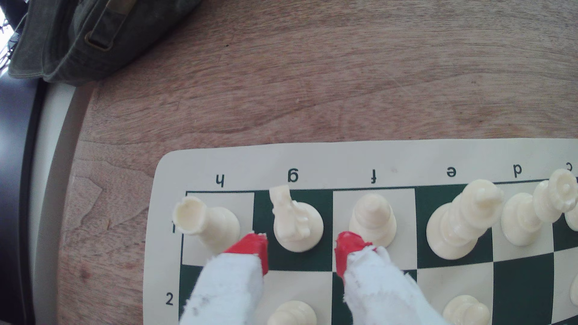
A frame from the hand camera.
Tell me the distance between the spot at pixel 23,86 and the spot at pixel 126,163. (Unit: centimeters)
Answer:
~21.0 cm
Tell me the distance between the spot at pixel 65,97 and the spot at pixel 441,68. (Unit: centimeters)
Answer:
~28.8 cm
Tell me the distance between the spot at pixel 59,226 and the spot at pixel 288,296. (Unit: centimeters)
Answer:
~17.2 cm
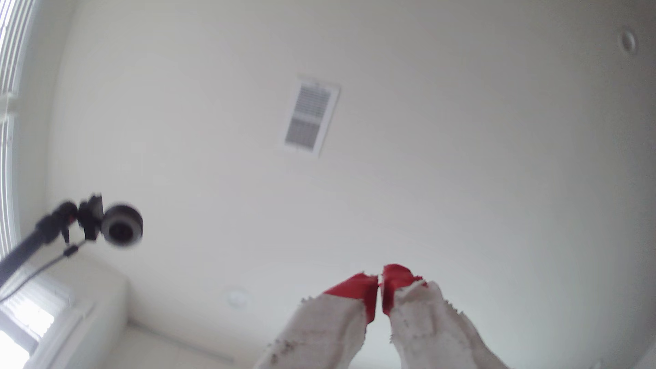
Tell me the distance between the spot at pixel 538,53 and the spot at pixel 163,96. (Unit: centimeters)
Answer:
~111.7 cm
Tell me the distance between the spot at pixel 467,53 and the spot at pixel 509,309. (Unit: centimeters)
Answer:
~85.7 cm
Tell me the distance between the spot at pixel 353,199 and the spot at pixel 333,64. (Unit: centimeters)
Answer:
~39.1 cm
